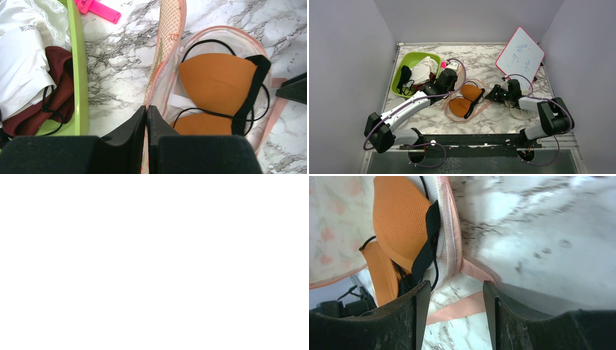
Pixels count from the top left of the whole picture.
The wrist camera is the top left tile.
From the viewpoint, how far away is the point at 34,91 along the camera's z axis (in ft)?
0.82

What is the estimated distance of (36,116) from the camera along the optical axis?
0.26 meters

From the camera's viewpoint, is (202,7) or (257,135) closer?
(257,135)

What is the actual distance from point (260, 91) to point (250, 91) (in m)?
0.04

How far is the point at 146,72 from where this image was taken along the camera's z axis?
0.32 metres

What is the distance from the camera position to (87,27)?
339 mm

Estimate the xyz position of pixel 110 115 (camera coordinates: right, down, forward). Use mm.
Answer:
(-91, 53, 319)

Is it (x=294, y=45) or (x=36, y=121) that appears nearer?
(x=36, y=121)

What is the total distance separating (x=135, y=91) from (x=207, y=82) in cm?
14.0

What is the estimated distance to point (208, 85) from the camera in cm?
28.8

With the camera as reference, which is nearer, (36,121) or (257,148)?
(36,121)

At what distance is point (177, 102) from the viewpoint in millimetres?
311

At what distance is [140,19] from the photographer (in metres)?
0.33

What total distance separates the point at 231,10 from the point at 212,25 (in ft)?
0.17

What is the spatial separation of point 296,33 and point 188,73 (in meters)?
0.23

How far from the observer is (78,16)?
0.29 m

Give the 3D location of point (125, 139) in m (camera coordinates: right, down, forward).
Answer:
(-0.013, 0.023, 0.071)
